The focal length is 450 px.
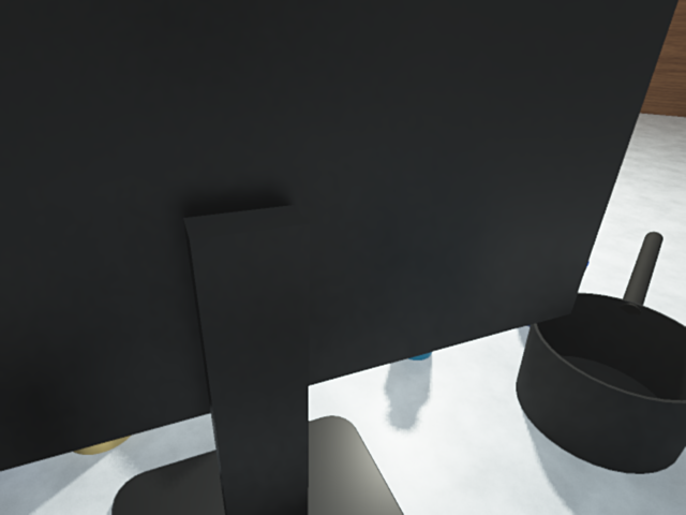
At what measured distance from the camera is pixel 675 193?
3.775ft

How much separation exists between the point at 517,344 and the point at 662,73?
225.4 centimetres

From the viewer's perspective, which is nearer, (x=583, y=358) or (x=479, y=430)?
(x=479, y=430)

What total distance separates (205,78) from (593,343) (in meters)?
0.540

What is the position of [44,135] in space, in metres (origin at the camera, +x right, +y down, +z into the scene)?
(-0.119, -0.048, 0.177)

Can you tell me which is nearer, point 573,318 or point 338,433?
point 338,433

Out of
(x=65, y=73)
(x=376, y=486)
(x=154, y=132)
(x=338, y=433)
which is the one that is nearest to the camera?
(x=65, y=73)

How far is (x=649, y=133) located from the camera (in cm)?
180.4

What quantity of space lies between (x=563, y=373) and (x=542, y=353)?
2.8 cm

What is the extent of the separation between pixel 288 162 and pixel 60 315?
131 millimetres

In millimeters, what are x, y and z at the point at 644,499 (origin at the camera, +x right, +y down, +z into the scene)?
(269, 215, 398)

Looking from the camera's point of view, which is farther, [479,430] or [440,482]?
[479,430]

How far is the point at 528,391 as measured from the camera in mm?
469

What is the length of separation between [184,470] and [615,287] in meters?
0.682

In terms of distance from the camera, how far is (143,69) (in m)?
0.180

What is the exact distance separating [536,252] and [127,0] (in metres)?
0.294

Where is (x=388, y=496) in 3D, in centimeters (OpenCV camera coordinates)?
(3.9, 20.3, 38.0)

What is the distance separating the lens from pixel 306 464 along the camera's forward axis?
29.5 centimetres

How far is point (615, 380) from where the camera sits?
0.525 metres

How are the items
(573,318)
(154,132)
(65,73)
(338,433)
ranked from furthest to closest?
(573,318) > (338,433) > (154,132) > (65,73)

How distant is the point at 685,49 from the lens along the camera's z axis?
81.41 inches

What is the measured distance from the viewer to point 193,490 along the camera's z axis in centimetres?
37.8

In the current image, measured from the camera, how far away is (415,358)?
0.546 m
